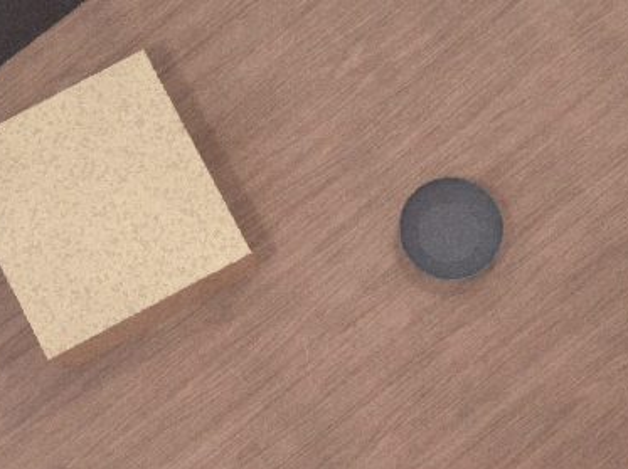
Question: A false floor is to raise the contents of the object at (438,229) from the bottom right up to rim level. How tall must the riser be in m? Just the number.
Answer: 0.022

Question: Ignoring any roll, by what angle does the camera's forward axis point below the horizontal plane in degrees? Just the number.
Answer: 80

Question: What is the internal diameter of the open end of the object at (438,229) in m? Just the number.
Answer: 0.084

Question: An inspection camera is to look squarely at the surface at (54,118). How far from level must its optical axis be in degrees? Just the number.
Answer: 90

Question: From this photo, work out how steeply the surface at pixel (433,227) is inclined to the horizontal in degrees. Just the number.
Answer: 0

